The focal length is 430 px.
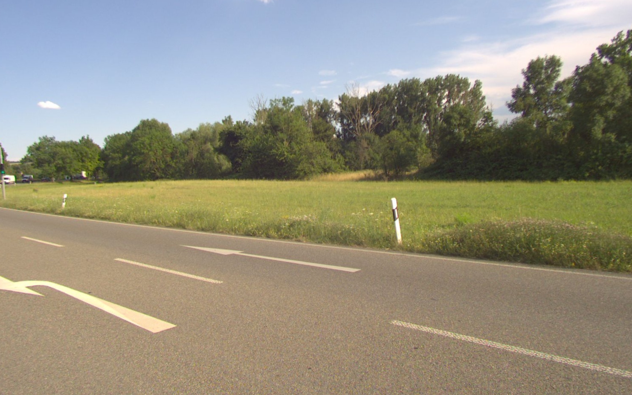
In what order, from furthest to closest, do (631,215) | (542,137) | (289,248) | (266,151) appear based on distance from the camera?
(266,151), (542,137), (631,215), (289,248)

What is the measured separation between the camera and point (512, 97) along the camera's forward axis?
4520cm

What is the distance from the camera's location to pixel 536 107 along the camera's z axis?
152 feet

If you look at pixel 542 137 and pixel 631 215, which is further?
pixel 542 137

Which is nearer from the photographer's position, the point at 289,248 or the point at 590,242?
the point at 590,242

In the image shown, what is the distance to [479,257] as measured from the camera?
7980mm

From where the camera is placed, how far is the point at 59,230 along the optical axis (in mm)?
13863

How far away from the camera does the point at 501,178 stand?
131ft

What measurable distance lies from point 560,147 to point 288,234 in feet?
115

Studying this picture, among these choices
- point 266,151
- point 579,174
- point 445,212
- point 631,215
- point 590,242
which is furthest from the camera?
point 266,151

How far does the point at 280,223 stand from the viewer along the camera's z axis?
11956 millimetres

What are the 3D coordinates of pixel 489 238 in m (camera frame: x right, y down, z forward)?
(3.15, 0.72, 8.07)

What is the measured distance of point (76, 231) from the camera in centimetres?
1367

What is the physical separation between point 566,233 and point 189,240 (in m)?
8.18

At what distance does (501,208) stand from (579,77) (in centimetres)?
2973

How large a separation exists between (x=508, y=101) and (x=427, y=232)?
4131 centimetres

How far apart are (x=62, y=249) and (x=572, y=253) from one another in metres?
10.1

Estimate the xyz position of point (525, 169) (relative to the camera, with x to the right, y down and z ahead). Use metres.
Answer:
(18.66, -2.50, 39.56)

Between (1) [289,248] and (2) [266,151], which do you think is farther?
(2) [266,151]

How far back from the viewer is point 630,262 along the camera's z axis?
22.8 feet

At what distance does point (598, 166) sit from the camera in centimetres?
3513

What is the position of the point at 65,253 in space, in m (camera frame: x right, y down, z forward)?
(-5.49, 1.19, 9.01)

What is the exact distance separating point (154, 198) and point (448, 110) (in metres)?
31.9
